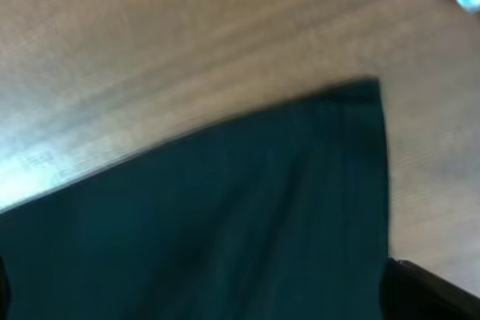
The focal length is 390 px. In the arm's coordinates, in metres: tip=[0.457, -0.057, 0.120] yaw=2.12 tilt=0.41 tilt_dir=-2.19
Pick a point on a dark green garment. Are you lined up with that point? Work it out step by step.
Dark green garment: at (210, 248)
Spot straight below the gripper: (241, 184)
Error right in the picture ~ -0.018 m
Error up in the picture ~ -0.038 m
Picture right, in the arm's axes = (cos(yaw), sin(yaw)) = (cos(2.12), sin(2.12)) = (-0.522, 0.853)
Picture up, in the arm's axes = (-sin(yaw), cos(yaw)) = (-0.853, -0.522)
Move = error right * picture right + error up * picture up = -0.018 * (-0.522, 0.853) + (-0.038) * (-0.853, -0.522) = (0.042, 0.004) m
New position = tip + move = (0.457, -0.057) + (0.042, 0.004) = (0.499, -0.053) m
Distance to move = sqrt(0.042**2 + 0.004**2) = 0.042 m
Lined up (within 0.02 m)? 0.042 >= 0.02, so no
